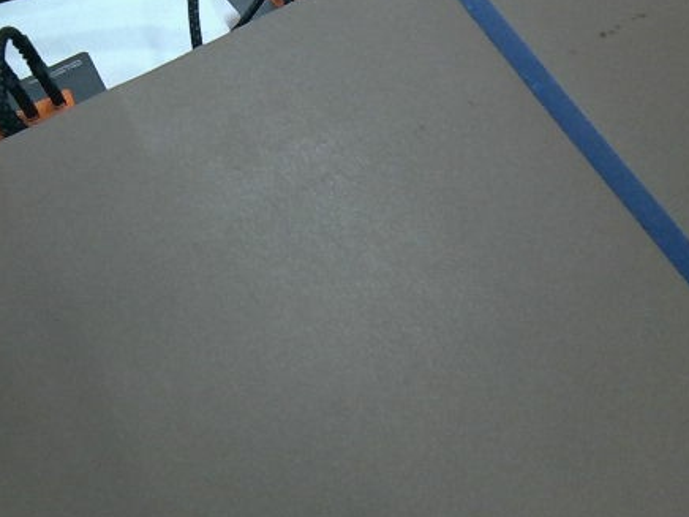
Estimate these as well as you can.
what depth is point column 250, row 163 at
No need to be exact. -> Around 27 centimetres.
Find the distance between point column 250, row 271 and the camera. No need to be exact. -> Roughly 25 centimetres from the viewpoint.
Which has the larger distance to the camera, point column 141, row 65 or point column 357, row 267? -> Point column 141, row 65 is further.
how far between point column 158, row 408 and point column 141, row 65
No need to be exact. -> It's about 25 centimetres.
